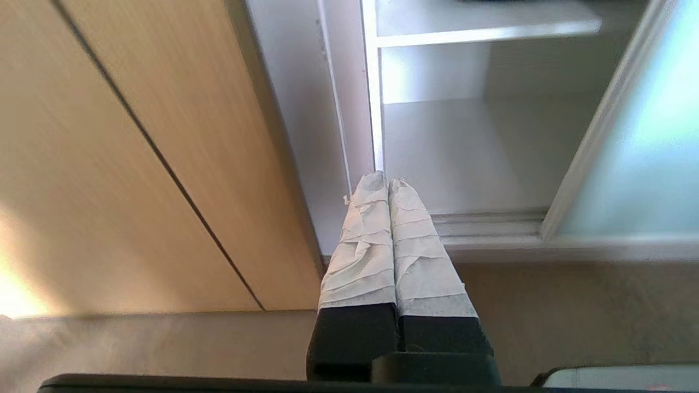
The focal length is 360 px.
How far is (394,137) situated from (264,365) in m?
0.718

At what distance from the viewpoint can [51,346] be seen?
820 millimetres

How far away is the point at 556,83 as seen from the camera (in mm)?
1122

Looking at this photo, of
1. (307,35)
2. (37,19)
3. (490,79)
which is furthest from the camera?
(490,79)

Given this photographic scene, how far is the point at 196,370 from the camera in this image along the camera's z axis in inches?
29.48

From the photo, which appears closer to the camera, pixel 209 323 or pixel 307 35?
pixel 307 35

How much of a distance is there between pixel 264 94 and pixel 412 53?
31.16 inches

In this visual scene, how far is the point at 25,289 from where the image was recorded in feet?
2.383

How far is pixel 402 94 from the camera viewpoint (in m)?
1.178

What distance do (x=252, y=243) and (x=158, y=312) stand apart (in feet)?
1.232

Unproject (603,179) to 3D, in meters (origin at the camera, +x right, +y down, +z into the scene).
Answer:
(0.487, -0.042, 0.679)

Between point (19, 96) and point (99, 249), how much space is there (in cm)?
30.4

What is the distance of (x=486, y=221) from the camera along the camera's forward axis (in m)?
0.873

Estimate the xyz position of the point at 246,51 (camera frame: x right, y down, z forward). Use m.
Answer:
(-0.106, -0.153, 0.361)

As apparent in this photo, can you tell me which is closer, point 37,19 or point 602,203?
point 37,19

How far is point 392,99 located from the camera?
1197 millimetres

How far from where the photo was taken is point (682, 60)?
0.506m

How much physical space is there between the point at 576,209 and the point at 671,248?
0.946 feet

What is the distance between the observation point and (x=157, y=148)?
1.457ft

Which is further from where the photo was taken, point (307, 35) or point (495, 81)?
point (495, 81)

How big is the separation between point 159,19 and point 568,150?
102.1 cm

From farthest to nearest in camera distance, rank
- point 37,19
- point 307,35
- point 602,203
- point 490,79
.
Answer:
point 490,79
point 602,203
point 307,35
point 37,19

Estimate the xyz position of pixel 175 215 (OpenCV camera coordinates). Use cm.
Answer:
(-26.7, 2.1, 54.0)
